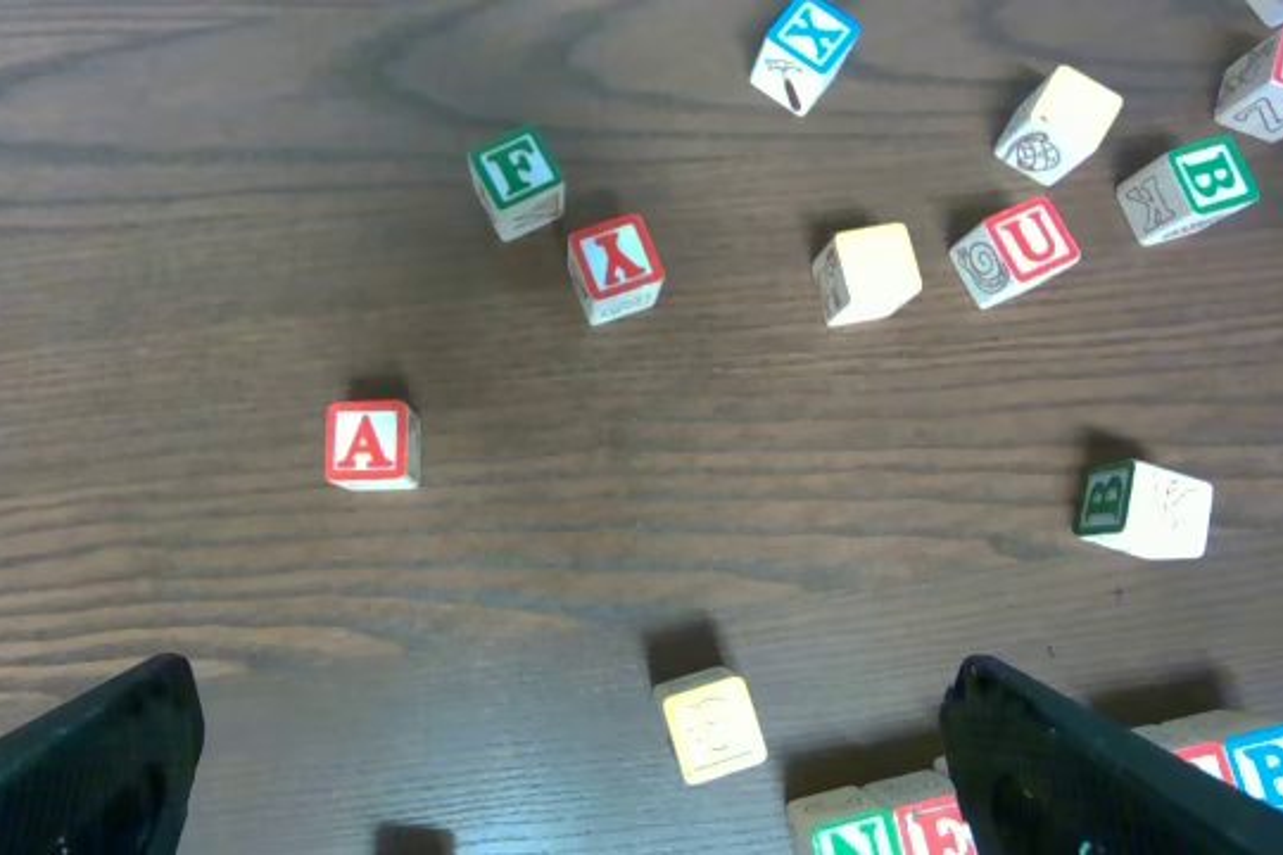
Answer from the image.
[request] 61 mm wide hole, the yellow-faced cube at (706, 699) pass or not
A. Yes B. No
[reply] A.
